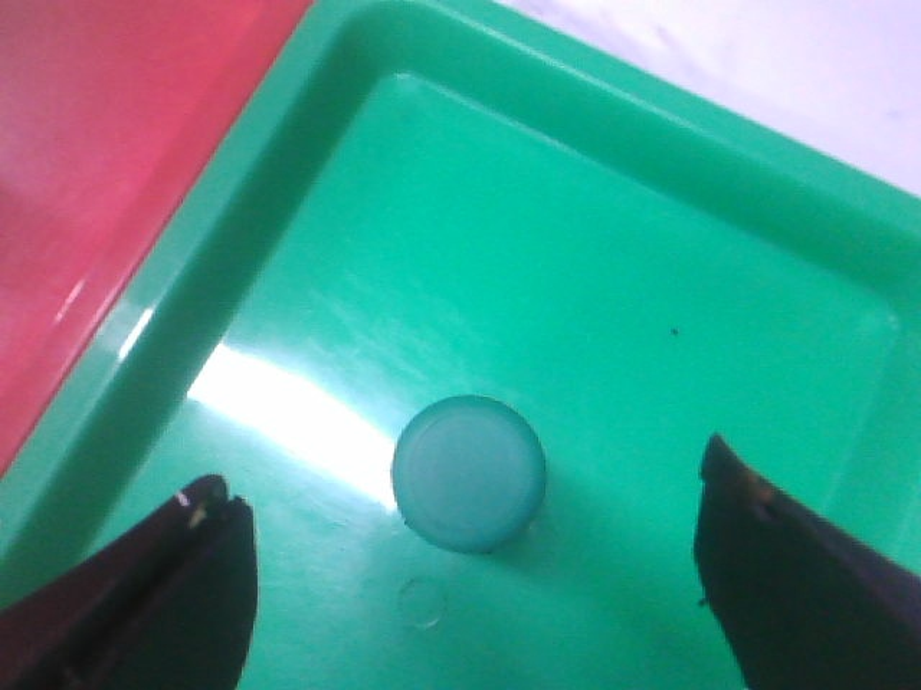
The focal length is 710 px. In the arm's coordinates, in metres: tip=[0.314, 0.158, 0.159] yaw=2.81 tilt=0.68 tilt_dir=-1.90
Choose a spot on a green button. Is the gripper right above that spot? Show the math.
Green button: at (468, 470)
Spot straight below the gripper: (474, 536)
Offset right in the image ~ -0.002 m
Offset up in the image ~ 0.015 m
Image right, in the arm's axes = (cos(yaw), sin(yaw)) = (cos(2.81), sin(2.81)) = (-0.946, 0.326)
Image up, in the arm's axes = (-sin(yaw), cos(yaw)) = (-0.326, -0.946)
Move = offset right * image right + offset up * image up = -0.002 * (-0.946, 0.326) + 0.015 * (-0.326, -0.946) = (-0.003, -0.015) m
Goal = tip + move = (0.314, 0.158) + (-0.003, -0.015) = (0.311, 0.143) m
Distance to move = sqrt((-0.003)**2 + (-0.015)**2) = 0.015 m
Lined up (within 0.02 m)? 0.015 < 0.02, so yes
